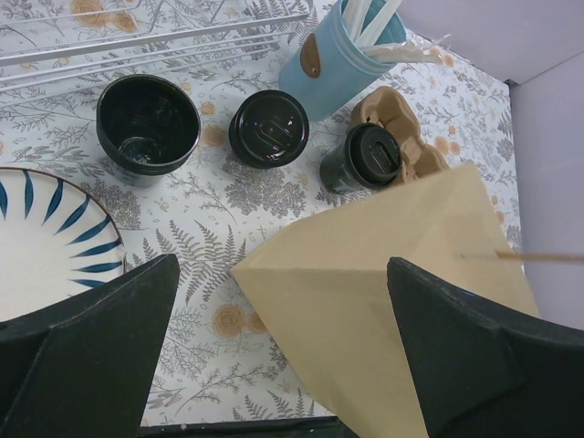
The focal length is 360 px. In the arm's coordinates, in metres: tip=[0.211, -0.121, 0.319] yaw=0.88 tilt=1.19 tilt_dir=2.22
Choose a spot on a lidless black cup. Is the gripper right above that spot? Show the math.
Lidless black cup: pixel (149, 122)
Spot straight below the gripper: (150, 295)
Gap right in the picture ≈ -0.030 m
Gap up in the picture ≈ 0.175 m
Picture right, in the arm's axes = (cos(yaw), sin(yaw)) = (cos(0.88), sin(0.88)) = (0.637, 0.771)
Picture up, in the arm's axes = (-sin(yaw), cos(yaw)) = (-0.771, 0.637)
Move = gap right × picture right + gap up × picture up = -0.030 × (0.637, 0.771) + 0.175 × (-0.771, 0.637) = (-0.154, 0.088) m
New position = tip + move = (0.211, -0.121) + (-0.154, 0.088) = (0.057, -0.033) m
Length of the move = √((-0.154)² + 0.088²) = 0.177 m
Lined up (within 0.02 m)? 0.177 ≥ 0.02, so no
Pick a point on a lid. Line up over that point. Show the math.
Lid: pixel (270, 122)
Spot straight below the gripper: (150, 295)
Gap right in the picture ≈ 0.105 m
Gap up in the picture ≈ 0.203 m
Picture right, in the arm's axes = (cos(yaw), sin(yaw)) = (cos(0.88), sin(0.88)) = (0.637, 0.771)
Picture up, in the arm's axes = (-sin(yaw), cos(yaw)) = (-0.771, 0.637)
Move = gap right × picture right + gap up × picture up = 0.105 × (0.637, 0.771) + 0.203 × (-0.771, 0.637) = (-0.090, 0.210) m
New position = tip + move = (0.211, -0.121) + (-0.090, 0.210) = (0.121, 0.089) m
Length of the move = √((-0.090)² + 0.210²) = 0.228 m
Lined up already (within 0.02 m)? 0.228 ≥ 0.02, so no
